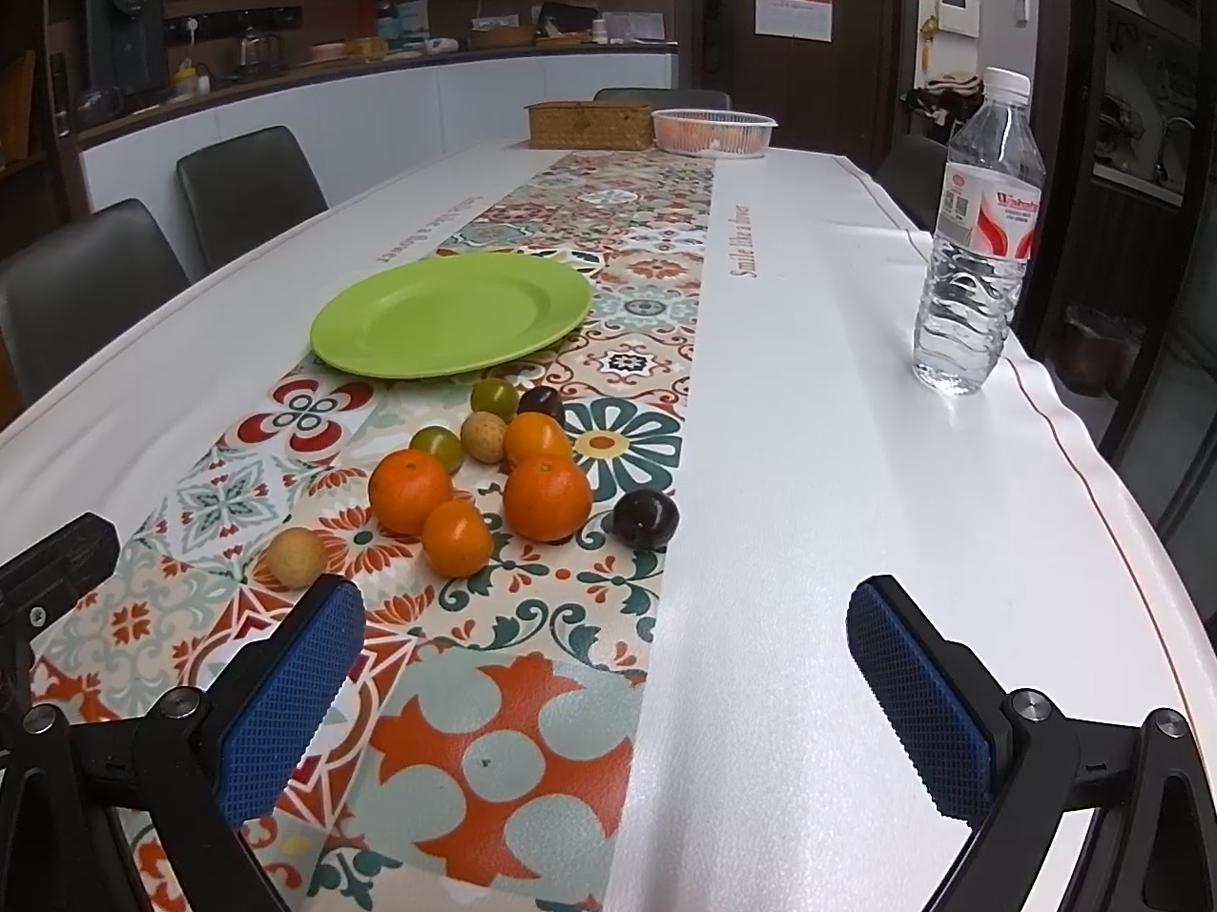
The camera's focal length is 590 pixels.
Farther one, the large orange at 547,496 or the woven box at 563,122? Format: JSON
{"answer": "woven box"}
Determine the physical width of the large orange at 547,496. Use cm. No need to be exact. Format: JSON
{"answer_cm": 4}
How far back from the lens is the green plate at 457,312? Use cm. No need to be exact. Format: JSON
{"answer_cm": 45}
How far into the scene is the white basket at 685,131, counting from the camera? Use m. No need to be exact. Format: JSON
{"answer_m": 1.07}
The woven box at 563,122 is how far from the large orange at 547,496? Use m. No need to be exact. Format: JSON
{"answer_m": 1.08}
